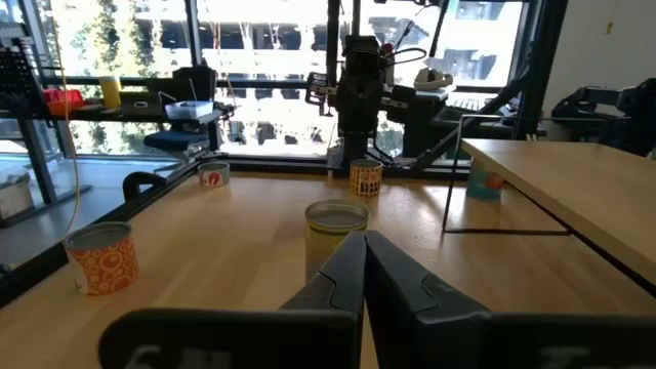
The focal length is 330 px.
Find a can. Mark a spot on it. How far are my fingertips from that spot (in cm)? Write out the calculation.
Where the fingertips would meet: at (361, 245), depth ≈ 11.0 cm
Can: at (98, 246), depth ≈ 35.1 cm
Ahead = object depth - fingertip depth = 35.1 - 11.0 = 24.1 cm
Right of the fingertips ≈ -25.8 cm
Down from the fingertips ≈ 4.4 cm
Straight-line distance = √(ahead² + right² + down²) = √(24.1² + (-25.8)² + 4.4²) = 35.6 cm
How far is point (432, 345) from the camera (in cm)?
5.1
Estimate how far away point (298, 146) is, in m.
3.175
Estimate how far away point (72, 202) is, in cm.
267.7
